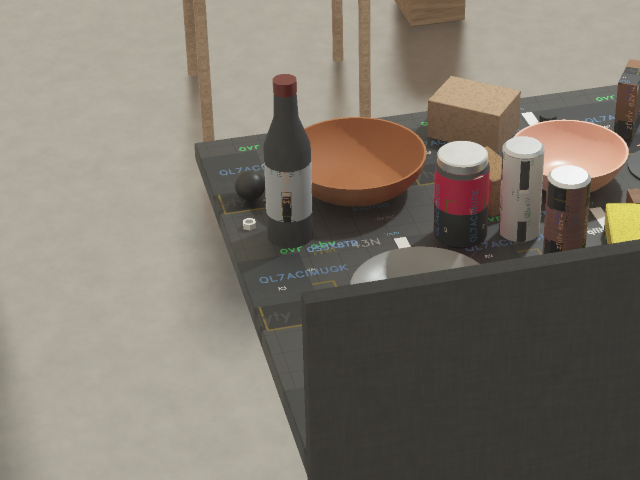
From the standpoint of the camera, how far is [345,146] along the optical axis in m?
2.303

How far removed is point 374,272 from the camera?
6.750ft

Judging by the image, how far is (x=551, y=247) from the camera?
204.8cm

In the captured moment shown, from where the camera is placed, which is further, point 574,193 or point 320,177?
point 320,177

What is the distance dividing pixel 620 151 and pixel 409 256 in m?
0.364

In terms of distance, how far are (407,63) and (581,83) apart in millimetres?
453

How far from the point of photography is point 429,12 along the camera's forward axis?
4425 millimetres

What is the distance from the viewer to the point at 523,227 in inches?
83.09

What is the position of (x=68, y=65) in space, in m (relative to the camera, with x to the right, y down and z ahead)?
(-0.658, -0.457, 4.293)

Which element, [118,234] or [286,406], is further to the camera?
[118,234]

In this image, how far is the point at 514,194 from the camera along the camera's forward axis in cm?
208.6

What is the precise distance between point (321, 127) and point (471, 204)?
0.306 m

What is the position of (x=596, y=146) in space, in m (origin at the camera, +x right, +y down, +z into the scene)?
(0.384, -0.130, 2.277)

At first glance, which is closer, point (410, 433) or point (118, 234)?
point (410, 433)

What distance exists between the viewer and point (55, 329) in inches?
130.92

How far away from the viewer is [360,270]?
6.731 ft

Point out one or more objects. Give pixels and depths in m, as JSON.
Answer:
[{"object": "can", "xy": [566, 209], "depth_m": 2.008}]

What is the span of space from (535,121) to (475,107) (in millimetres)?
130
